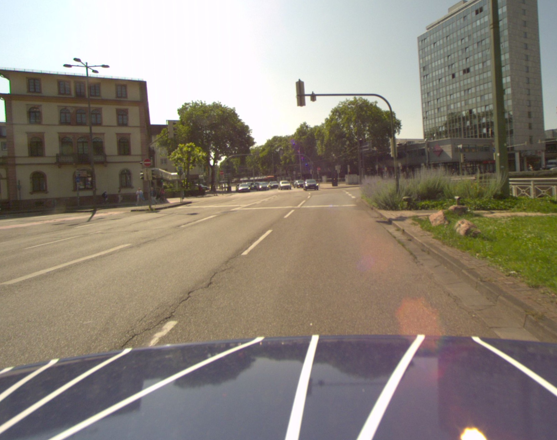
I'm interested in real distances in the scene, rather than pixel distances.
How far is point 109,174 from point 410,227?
42.0 m

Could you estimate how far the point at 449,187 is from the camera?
12.4 metres

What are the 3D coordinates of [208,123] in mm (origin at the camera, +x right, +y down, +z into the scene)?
(-14406, -20581, 66781)

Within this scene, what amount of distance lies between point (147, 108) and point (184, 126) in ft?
58.2

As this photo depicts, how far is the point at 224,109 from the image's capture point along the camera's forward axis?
62.7 metres

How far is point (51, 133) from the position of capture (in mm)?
39476

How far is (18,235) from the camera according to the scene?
15697mm

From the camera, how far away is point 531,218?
328 inches

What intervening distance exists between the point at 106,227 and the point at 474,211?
51.1 ft

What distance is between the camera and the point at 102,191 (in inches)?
1644

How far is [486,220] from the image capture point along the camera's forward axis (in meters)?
8.78

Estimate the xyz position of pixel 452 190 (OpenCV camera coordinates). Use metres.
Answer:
(6.82, -1.12, 11.34)

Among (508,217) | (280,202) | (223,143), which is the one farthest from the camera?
(223,143)

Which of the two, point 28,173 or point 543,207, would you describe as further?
point 28,173

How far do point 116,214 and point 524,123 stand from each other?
8312 cm

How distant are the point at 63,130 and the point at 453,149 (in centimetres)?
6894

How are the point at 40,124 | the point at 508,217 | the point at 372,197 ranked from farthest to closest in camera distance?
the point at 40,124 > the point at 372,197 > the point at 508,217

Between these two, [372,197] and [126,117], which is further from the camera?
[126,117]

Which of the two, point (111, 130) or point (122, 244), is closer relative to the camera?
point (122, 244)

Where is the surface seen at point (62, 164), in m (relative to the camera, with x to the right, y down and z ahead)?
(-25.20, -6.91, 39.97)

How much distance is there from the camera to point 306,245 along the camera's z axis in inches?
310

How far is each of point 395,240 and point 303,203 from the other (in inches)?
485

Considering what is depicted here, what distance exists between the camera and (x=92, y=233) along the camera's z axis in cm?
1370
